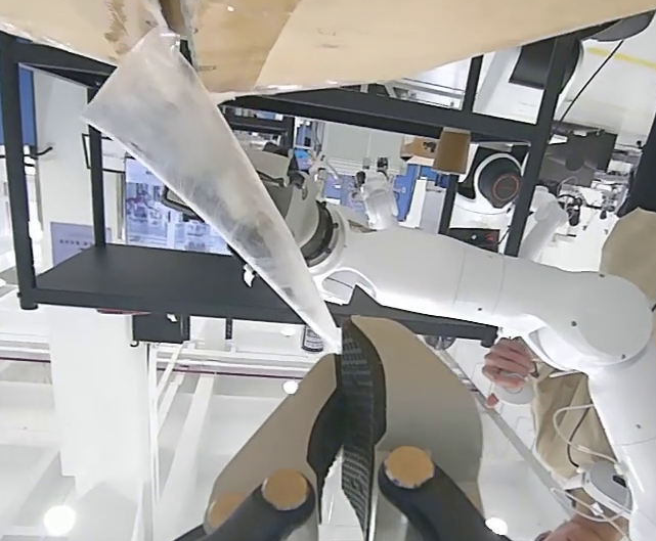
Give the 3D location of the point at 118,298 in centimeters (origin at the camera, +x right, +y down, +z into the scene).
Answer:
(-32.6, 5.2, 77.7)

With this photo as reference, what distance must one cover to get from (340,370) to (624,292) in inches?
18.03

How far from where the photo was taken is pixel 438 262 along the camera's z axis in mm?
493

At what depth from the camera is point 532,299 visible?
0.478 metres

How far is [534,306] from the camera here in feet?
1.566

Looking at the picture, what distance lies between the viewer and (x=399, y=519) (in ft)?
0.247

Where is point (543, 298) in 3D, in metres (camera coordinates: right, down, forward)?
(0.212, 0.032, 0.477)

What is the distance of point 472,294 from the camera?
486 millimetres

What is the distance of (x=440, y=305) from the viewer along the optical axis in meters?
0.498

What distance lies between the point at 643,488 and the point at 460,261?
310 mm

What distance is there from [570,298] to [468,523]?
0.459 meters

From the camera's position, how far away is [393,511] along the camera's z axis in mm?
76

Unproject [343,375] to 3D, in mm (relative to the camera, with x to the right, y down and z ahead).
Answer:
(3, 26, 113)

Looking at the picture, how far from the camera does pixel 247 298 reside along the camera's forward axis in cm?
81.4

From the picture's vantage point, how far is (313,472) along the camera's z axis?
86 millimetres
